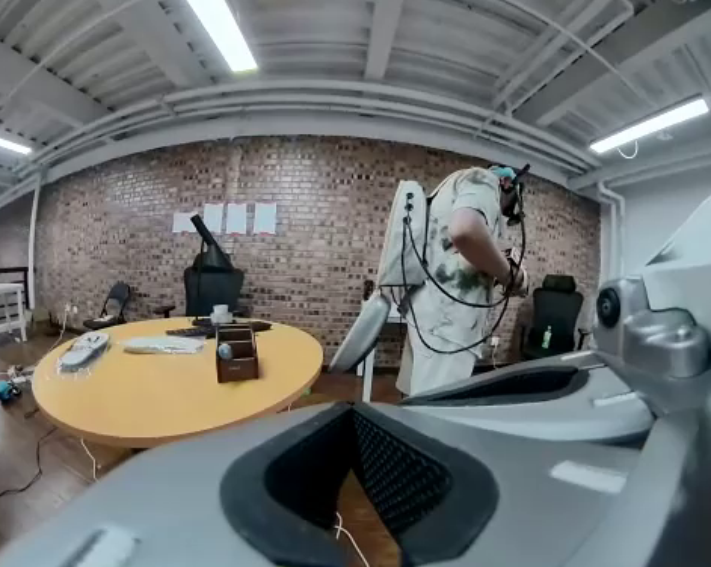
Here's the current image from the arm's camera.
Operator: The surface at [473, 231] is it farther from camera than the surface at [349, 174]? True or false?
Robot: false
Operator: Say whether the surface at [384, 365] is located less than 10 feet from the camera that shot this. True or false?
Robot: true
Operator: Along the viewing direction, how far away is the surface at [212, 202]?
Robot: 6.7 feet
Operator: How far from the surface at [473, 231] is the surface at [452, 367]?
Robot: 1.4 feet
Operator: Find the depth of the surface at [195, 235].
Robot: 6.7 feet
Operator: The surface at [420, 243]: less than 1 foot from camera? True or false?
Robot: false
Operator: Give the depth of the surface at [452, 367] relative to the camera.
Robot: 2.3 feet
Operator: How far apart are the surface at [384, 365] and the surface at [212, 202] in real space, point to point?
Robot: 8.1 feet
